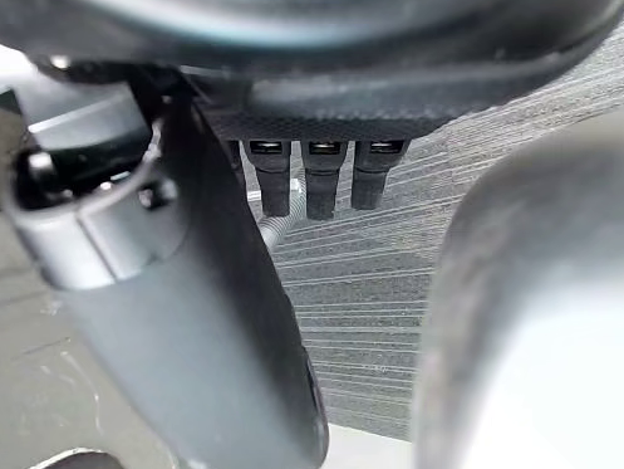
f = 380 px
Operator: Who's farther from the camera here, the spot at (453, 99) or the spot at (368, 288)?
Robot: the spot at (368, 288)
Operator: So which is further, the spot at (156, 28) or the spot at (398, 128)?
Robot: the spot at (398, 128)
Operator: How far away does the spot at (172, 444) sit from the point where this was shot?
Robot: 2.7 inches
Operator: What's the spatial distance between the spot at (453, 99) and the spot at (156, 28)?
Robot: 1.8 inches
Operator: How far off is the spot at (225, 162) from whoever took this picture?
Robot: 2.5 inches
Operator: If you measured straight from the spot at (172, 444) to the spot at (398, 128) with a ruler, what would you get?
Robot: 3.2 inches
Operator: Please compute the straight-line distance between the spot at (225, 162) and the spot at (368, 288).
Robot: 28.5 inches
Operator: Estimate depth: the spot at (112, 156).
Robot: 2.1 inches
